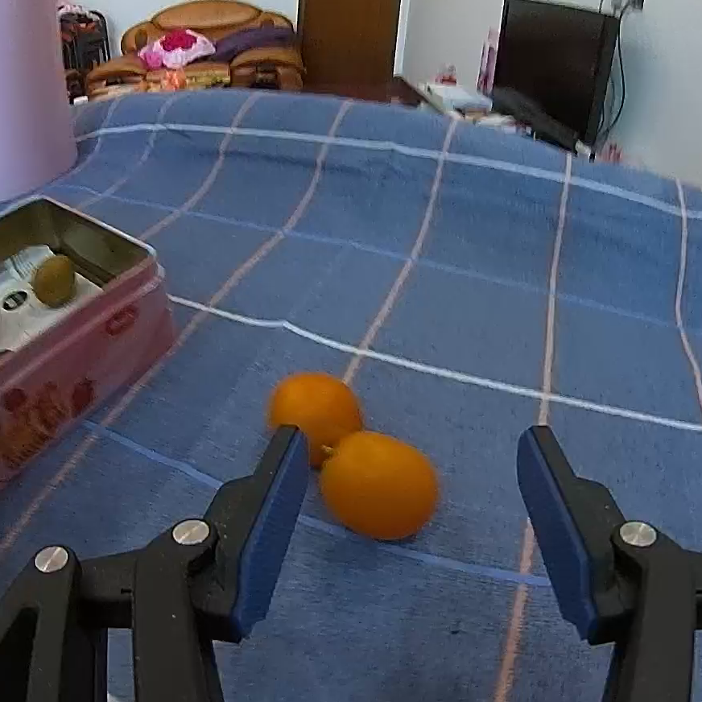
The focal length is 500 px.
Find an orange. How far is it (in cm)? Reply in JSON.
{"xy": [379, 485], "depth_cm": 14.7}
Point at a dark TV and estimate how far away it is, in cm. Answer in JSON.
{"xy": [554, 49], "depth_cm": 152.5}
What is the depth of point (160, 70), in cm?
268.0
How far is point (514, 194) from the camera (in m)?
0.327
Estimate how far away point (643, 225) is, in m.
0.307
